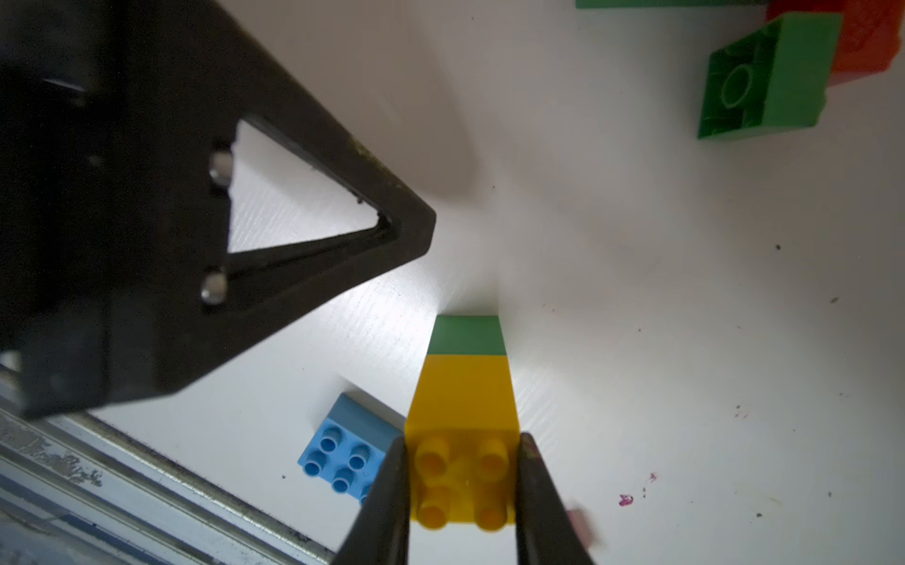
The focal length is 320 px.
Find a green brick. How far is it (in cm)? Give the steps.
Pixel: (466, 334)
Edges: (431, 335), (502, 335)
Apparent size = 502 − 431 = 71 px
True size ≈ 3.1 cm
Depth = focal length × true size ÷ apparent size = 320 × 3.1 ÷ 71 = 14.0 cm
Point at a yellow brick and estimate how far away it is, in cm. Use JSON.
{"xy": [462, 391], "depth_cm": 10.0}
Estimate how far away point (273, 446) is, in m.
0.17
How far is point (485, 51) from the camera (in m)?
0.13
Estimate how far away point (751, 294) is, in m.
0.16
